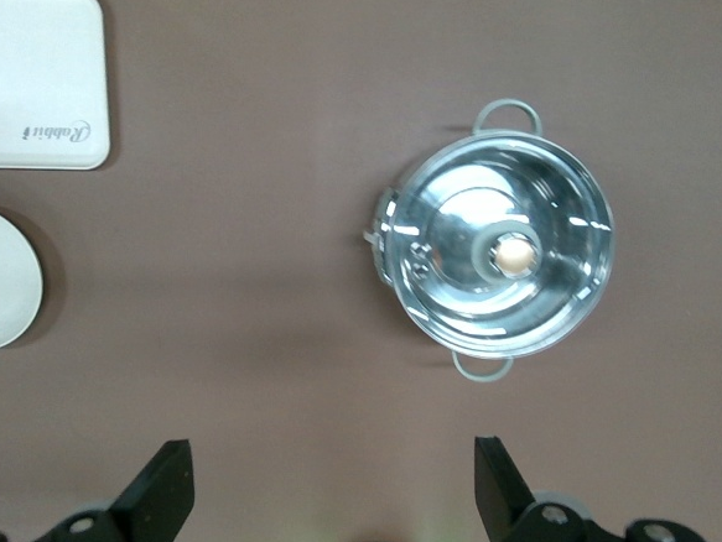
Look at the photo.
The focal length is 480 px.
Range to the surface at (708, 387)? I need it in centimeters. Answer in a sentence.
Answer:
That's 67.1 cm.
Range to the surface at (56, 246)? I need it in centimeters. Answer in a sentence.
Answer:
That's 64.5 cm.
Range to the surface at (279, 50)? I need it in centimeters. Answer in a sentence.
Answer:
That's 60.1 cm.
